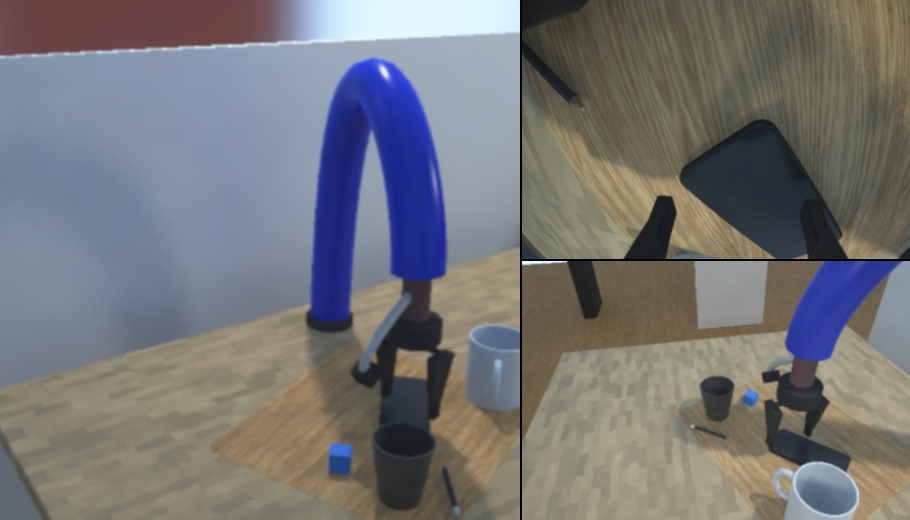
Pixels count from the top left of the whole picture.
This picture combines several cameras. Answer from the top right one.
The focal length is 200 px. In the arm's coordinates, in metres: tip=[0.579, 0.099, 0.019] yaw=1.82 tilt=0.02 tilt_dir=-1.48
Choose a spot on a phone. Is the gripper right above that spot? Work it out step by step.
Phone: at (757, 188)
Going straight down, the gripper lands at: (739, 188)
Offset right in the picture ≈ 0.011 m
Offset up in the picture ≈ 0.000 m
Picture right, in the arm's axes = (cos(yaw), sin(yaw)) = (cos(1.82), sin(1.82)) = (-0.247, 0.969)
Picture up, in the arm's axes = (-sin(yaw), cos(yaw)) = (-0.969, -0.247)
Move = offset right * picture right + offset up * picture up = 0.011 * (-0.247, 0.969) + 0.000 * (-0.969, -0.247) = (-0.003, 0.011) m
New position = tip + move = (0.579, 0.099) + (-0.003, 0.011) = (0.576, 0.110) m
Length of the move = sqrt((-0.003)^2 + 0.011^2) = 0.011 m
Lined up (within 0.02 m)? 0.011 < 0.02, so yes
